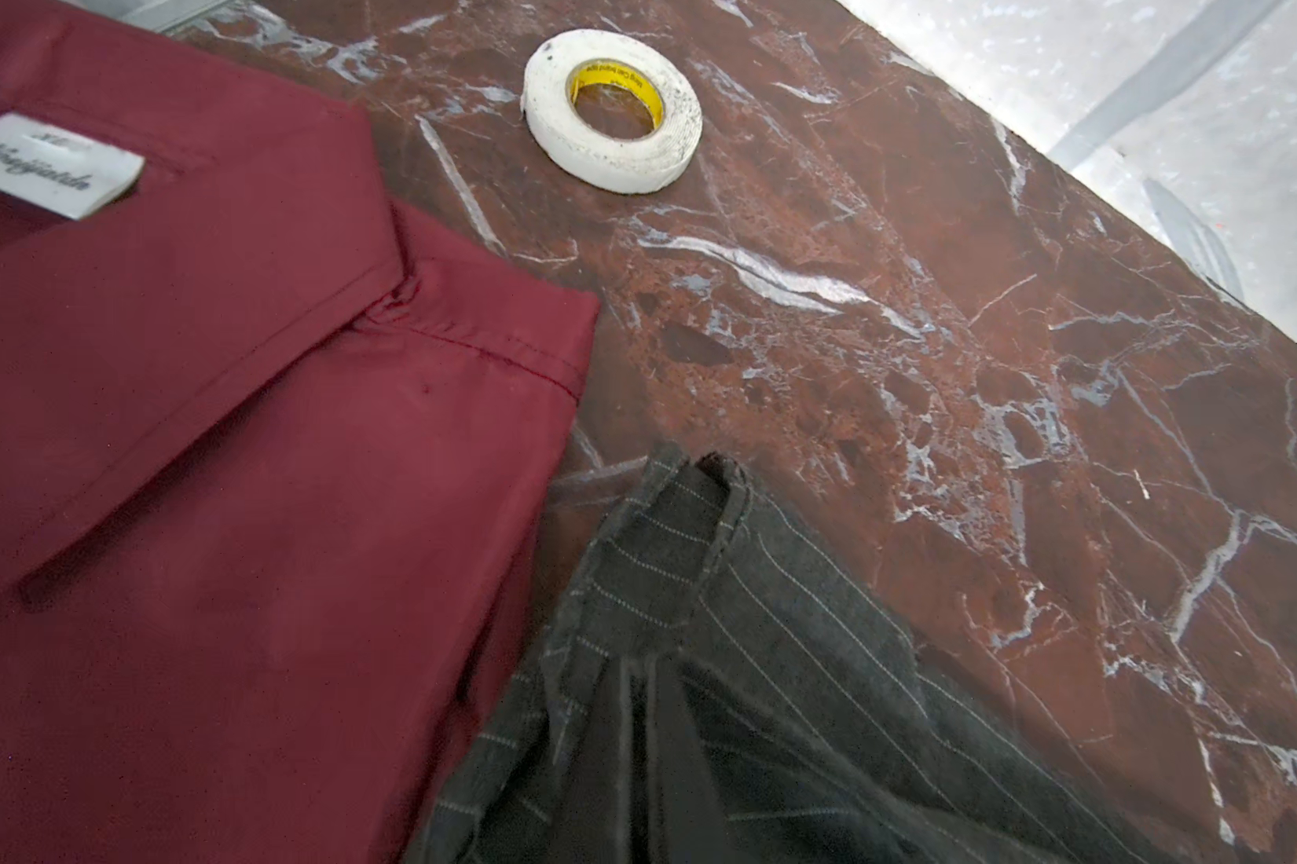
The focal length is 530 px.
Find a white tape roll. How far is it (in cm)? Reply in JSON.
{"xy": [587, 56], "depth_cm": 21.9}
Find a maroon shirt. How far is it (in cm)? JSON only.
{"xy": [236, 394], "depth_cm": 11.8}
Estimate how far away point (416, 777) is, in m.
0.106
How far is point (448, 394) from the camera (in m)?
0.134
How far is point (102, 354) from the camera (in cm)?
10.7
